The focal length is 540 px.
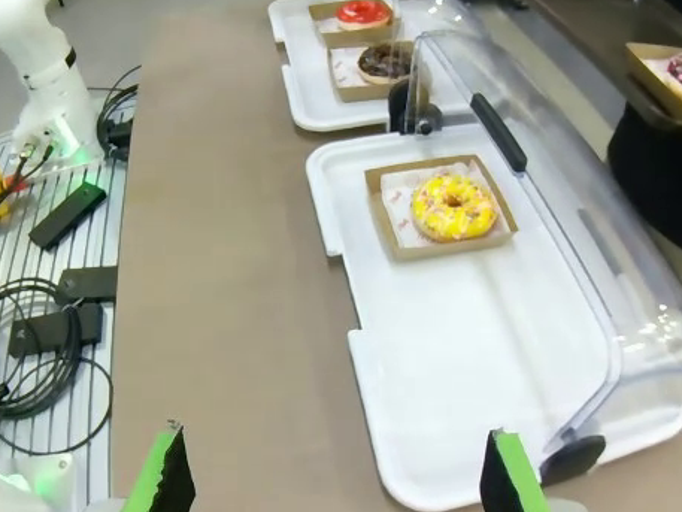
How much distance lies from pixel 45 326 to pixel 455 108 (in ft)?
2.174

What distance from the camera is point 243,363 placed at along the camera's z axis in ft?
1.696

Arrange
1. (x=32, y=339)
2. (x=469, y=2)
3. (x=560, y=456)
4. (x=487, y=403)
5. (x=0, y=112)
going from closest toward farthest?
(x=560, y=456), (x=487, y=403), (x=32, y=339), (x=0, y=112), (x=469, y=2)

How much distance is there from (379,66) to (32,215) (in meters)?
0.672

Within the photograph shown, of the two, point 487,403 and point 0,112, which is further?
point 0,112

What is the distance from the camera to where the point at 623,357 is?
1.001 feet

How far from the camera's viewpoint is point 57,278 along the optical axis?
0.785m

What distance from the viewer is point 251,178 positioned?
688 mm

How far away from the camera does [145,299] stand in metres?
0.573

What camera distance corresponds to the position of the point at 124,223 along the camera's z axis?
65.2cm

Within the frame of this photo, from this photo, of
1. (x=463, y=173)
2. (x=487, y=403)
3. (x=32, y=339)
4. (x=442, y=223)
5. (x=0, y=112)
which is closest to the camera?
(x=487, y=403)

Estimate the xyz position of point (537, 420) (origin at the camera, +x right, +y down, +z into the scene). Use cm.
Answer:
(18.1, 14.6, 45.5)

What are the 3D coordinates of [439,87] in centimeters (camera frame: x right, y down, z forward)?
(13.4, -22.9, 70.3)

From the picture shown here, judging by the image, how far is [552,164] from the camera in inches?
15.61

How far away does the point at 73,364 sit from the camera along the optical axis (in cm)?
68.0

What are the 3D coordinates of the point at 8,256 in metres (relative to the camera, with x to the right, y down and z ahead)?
(-0.583, -0.008, 0.828)

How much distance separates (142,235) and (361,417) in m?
0.353

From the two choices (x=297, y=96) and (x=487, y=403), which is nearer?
(x=487, y=403)

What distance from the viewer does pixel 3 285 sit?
755 millimetres

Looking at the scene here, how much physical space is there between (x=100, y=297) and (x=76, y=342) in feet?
0.264

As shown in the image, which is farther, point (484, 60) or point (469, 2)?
point (469, 2)

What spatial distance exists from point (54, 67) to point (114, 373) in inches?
25.77

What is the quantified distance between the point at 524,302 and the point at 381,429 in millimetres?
206
